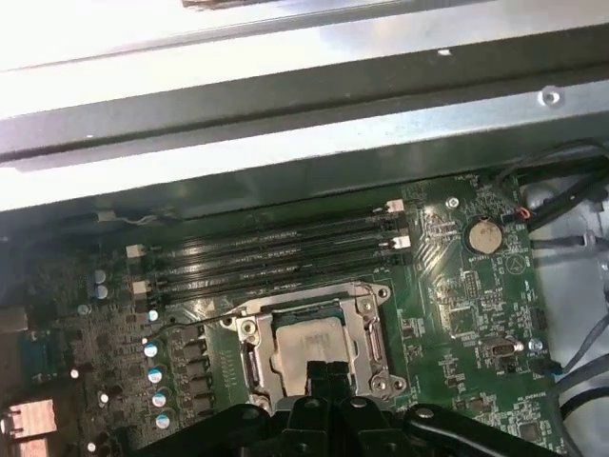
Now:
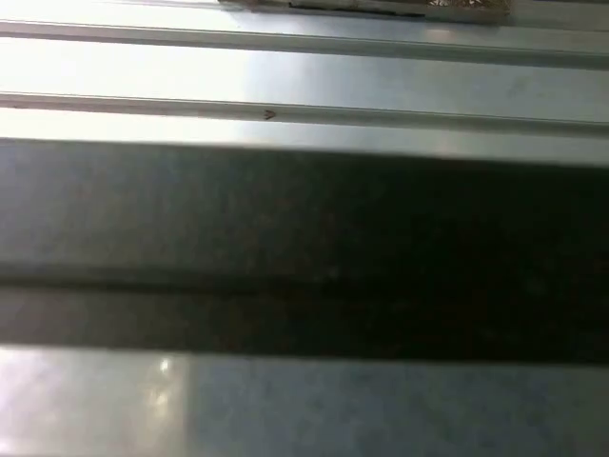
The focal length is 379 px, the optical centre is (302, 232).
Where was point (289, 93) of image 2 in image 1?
[256, 70]
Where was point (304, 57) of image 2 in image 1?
[262, 38]
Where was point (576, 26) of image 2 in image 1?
out of view
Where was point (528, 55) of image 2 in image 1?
[436, 0]
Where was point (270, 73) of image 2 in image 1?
[238, 57]
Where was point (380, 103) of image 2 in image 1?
[328, 62]
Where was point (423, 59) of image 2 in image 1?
[355, 20]
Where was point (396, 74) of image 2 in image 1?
[336, 37]
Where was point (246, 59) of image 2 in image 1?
[217, 49]
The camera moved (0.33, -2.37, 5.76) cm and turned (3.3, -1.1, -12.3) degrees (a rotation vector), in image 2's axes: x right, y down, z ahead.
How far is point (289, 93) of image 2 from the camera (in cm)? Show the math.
Match in image 1: (256, 70)
Lens distortion: small
Without the rotation = (256, 70) rotated by (-3.3, 1.1, 12.3) degrees = (297, 90)
Disparity in x = 297 - 289 = 8 px, too small to triangulate
Depth by eye ≈ 20.0 cm
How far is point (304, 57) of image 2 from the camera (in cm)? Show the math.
Match in image 1: (262, 38)
Lens distortion: small
Without the rotation = (262, 38) rotated by (-3.3, 1.1, 12.3) degrees = (309, 62)
Disparity in x = 309 - 304 = 5 px, too small to triangulate
Depth by eye ≈ 20.2 cm
